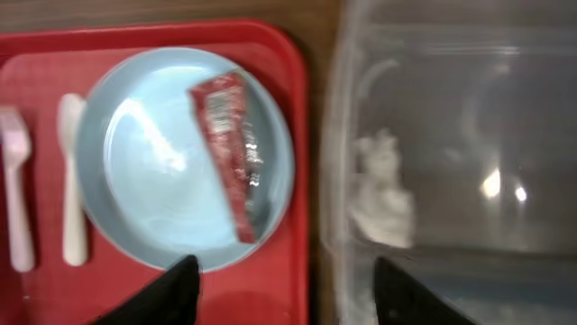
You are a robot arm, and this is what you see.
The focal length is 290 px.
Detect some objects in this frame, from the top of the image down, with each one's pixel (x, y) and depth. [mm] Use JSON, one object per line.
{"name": "clear plastic bin", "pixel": [479, 99], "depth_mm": 227}
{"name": "red snack wrapper", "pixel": [220, 101], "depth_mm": 226}
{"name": "white plastic spoon", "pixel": [71, 106], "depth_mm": 250}
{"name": "white plastic spoon", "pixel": [16, 143], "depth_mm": 263}
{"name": "light blue plate", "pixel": [151, 184], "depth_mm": 257}
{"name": "red tray", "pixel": [270, 286], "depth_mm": 261}

